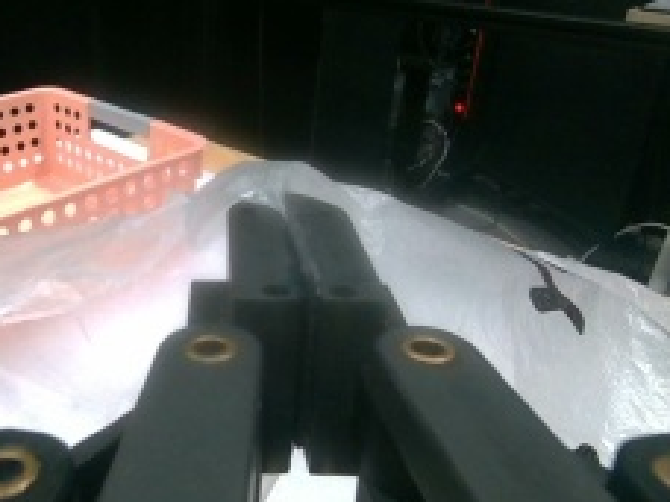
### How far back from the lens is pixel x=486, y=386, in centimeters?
7.0cm, roughly.

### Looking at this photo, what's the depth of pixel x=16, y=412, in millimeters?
It's about 304mm away.

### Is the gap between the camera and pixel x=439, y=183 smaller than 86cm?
no

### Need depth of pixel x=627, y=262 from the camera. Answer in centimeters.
I'd estimate 180.1cm.

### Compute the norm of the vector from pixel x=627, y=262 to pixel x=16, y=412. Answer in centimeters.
It comes to 175.1cm.

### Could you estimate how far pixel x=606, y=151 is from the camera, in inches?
70.2in or so.

